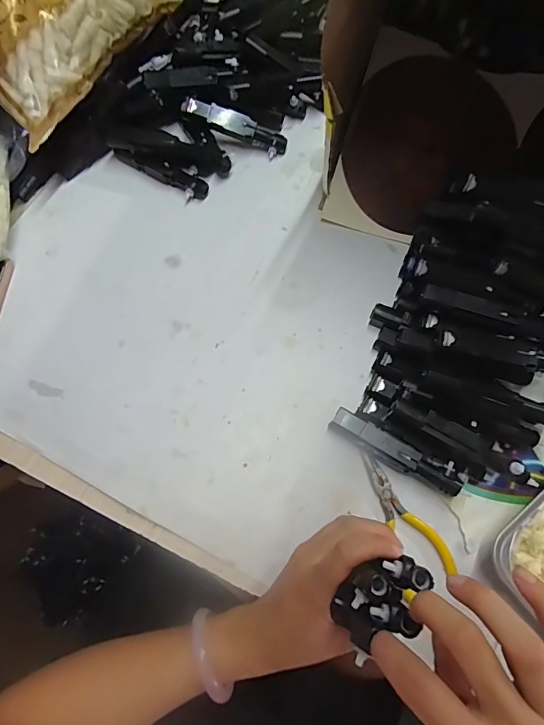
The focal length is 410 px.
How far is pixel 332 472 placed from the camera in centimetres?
37.0

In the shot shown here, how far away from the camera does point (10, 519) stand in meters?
0.775

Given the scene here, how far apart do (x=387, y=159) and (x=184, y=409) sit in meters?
0.344

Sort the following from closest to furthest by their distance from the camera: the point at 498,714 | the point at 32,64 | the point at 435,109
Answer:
the point at 498,714 → the point at 32,64 → the point at 435,109

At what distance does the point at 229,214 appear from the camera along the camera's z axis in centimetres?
46.1

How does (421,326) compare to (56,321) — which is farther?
(56,321)

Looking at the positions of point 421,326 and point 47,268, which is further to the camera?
point 47,268

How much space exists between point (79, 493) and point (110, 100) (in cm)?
41.3

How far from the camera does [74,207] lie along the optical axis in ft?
1.525

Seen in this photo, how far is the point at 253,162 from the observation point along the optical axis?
1.581 ft

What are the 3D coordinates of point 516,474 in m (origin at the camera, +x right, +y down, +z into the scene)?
(0.195, 0.089, 0.325)

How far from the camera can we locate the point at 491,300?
0.356 m

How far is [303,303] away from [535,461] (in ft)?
0.848

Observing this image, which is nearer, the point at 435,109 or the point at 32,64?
the point at 32,64

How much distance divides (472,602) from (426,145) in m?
0.436

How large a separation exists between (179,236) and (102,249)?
0.277 ft

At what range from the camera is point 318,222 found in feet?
1.486

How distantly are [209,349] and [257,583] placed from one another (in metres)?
0.215

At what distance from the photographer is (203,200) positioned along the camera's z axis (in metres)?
0.468

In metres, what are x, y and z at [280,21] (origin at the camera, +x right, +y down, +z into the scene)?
(0.011, -0.415, 0.495)

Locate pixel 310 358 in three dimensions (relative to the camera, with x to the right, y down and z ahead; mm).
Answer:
(38, -4, 407)

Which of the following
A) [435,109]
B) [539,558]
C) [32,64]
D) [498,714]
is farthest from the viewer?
[435,109]

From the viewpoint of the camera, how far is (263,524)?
35.6cm
